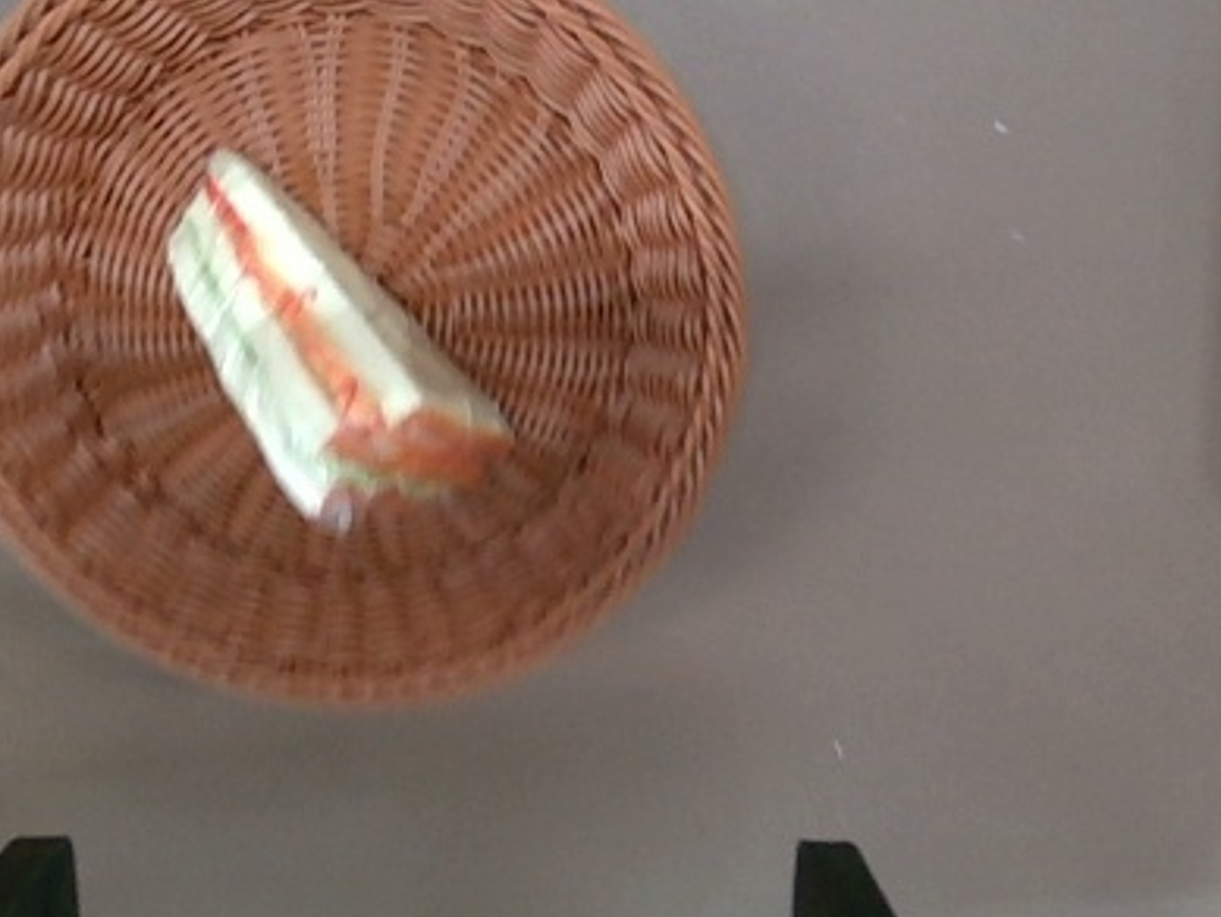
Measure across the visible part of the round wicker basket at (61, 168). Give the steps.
Actual size ≈ 28.6 cm
Opposite edges: (2, 523), (657, 63)
Apparent size = √((657 − 2)² + (523 − 63)²) = 800 px
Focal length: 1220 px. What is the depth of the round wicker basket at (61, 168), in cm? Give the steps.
Depth = focal length × actual size ÷ apparent size = 1220 × 28.6 ÷ 800 = 43.6 cm
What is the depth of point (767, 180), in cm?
46.6
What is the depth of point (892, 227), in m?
0.47
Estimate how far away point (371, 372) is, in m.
0.37
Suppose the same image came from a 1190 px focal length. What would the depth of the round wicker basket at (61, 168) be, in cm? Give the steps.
Depth = focal length × actual size ÷ apparent size = 1190 × 28.6 ÷ 800 = 42.5 cm
